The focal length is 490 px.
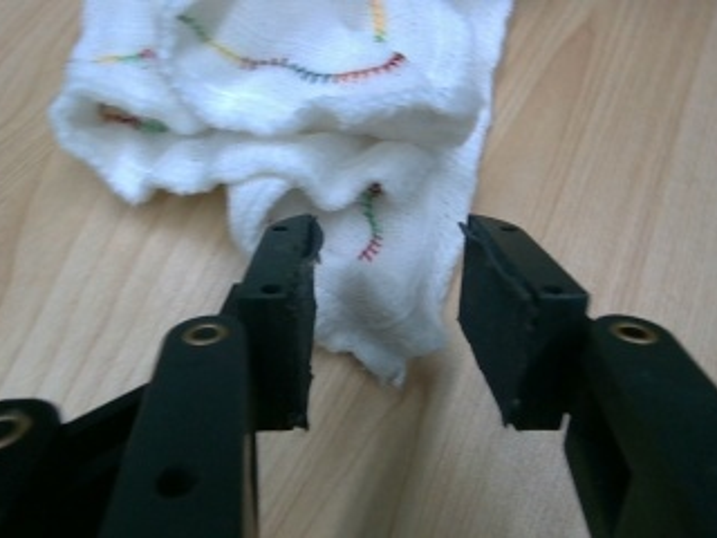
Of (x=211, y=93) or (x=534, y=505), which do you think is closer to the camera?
(x=534, y=505)

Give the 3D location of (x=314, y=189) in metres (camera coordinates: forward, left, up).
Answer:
(0.119, 0.011, 0.019)

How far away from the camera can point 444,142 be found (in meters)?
0.128

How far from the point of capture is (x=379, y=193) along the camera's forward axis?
0.132 meters

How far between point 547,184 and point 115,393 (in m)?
0.134

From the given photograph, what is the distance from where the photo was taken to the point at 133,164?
143 millimetres

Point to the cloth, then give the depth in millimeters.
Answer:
(285,99), 130 millimeters

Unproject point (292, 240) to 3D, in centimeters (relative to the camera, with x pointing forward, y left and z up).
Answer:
(9.2, 1.2, 0.5)

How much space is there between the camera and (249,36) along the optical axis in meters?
0.136

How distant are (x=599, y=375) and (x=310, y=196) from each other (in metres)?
0.076

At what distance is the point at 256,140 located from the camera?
5.15 inches

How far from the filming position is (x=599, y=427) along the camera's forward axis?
0.230 ft

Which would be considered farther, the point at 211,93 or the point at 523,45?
the point at 523,45

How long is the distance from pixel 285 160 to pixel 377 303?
1.69 inches

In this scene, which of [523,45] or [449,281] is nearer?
[449,281]

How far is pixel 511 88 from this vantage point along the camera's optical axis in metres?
0.164

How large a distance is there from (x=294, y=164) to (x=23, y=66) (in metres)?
0.123

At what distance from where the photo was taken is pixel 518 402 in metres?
0.080
